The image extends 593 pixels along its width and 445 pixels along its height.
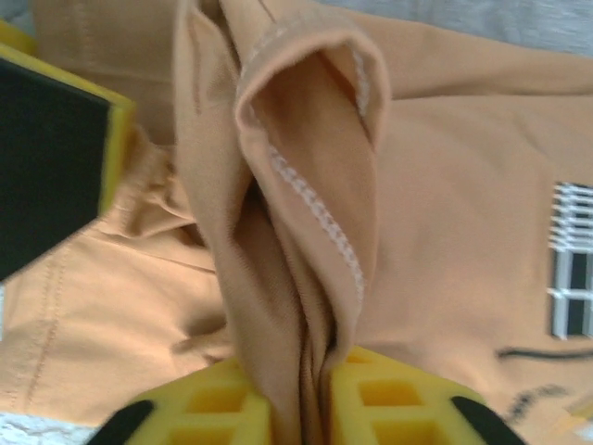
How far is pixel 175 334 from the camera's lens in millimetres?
160

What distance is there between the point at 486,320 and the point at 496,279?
19mm

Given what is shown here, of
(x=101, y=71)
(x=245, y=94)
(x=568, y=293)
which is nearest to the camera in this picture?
(x=245, y=94)

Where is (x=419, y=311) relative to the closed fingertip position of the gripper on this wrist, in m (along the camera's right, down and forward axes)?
(0.050, 0.002, 0.059)

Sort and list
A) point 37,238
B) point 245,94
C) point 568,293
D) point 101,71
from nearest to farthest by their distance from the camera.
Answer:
point 245,94
point 37,238
point 101,71
point 568,293

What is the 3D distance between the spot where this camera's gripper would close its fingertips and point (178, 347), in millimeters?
86

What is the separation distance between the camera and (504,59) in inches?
5.81

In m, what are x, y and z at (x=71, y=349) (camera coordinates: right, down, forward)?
(-0.101, 0.057, 0.160)

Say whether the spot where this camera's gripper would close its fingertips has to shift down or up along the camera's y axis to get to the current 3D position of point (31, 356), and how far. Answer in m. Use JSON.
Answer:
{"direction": "down", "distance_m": 0.024}

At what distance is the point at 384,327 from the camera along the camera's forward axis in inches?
5.97

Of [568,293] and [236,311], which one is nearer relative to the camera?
[236,311]

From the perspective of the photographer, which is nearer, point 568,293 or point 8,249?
point 8,249

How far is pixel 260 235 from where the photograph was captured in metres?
0.078

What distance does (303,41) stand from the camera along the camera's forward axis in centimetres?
6.8

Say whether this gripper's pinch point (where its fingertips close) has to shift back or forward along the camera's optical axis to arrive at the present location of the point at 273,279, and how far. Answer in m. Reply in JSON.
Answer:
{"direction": "back", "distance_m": 0.019}

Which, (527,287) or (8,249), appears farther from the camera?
(527,287)

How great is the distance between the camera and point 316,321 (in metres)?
0.073

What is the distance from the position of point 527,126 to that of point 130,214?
0.549 feet

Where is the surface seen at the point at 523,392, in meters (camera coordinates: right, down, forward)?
(0.107, 0.080, 0.169)

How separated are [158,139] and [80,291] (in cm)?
7.6

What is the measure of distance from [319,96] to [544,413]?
19.0 centimetres

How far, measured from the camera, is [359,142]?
0.085m

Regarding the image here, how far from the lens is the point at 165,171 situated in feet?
0.451

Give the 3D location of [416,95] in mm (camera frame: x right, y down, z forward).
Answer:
(49, -53, 149)

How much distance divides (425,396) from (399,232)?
3.65 inches

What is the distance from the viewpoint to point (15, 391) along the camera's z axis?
6.23 inches

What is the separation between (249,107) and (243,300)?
39 mm
